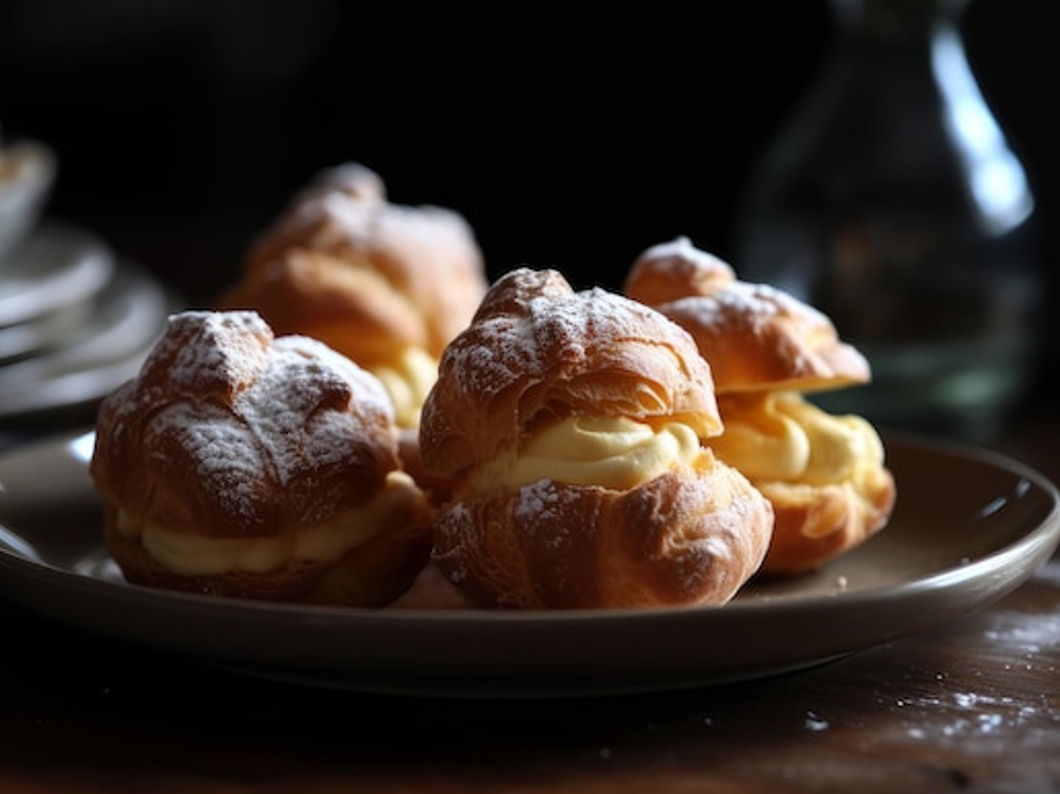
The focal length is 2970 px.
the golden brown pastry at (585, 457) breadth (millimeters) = 74
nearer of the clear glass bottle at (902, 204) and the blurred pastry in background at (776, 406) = blurred pastry in background
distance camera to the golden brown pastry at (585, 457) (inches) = 23.9
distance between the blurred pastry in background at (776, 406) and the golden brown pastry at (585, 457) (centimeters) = 8.5
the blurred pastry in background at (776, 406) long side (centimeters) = 7.9
